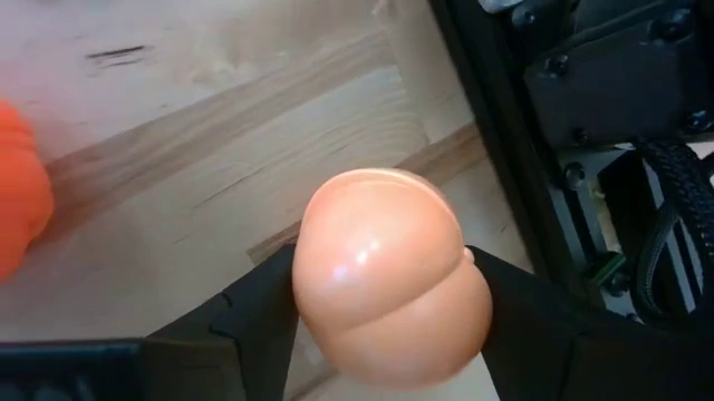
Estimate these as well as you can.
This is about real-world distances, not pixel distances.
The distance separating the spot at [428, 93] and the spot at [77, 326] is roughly 0.128 m.
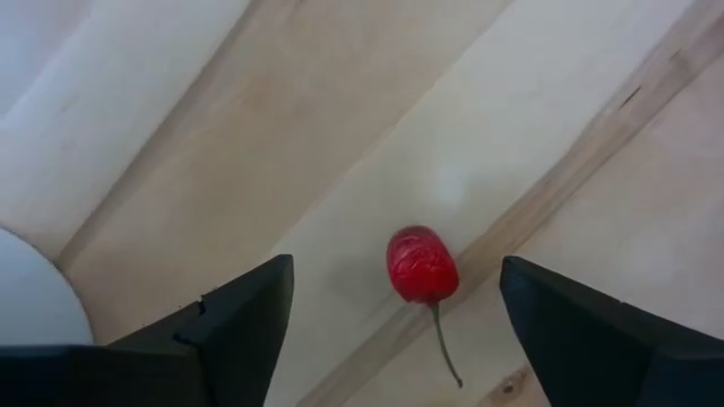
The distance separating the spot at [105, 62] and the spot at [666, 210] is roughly 0.181 m.
